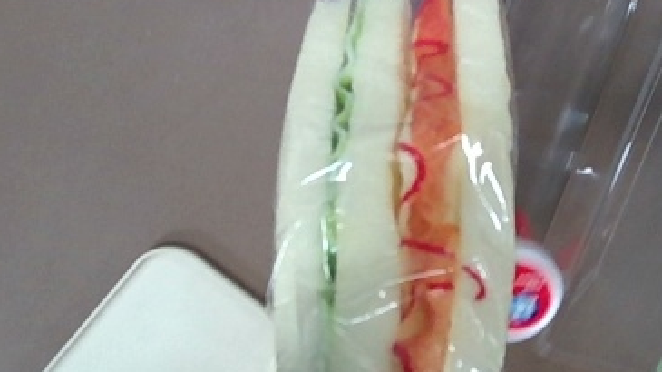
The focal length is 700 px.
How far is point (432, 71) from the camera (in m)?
0.156
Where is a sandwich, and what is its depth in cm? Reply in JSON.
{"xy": [396, 164], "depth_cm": 14.1}
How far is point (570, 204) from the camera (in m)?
0.554
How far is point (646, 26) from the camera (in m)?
0.519
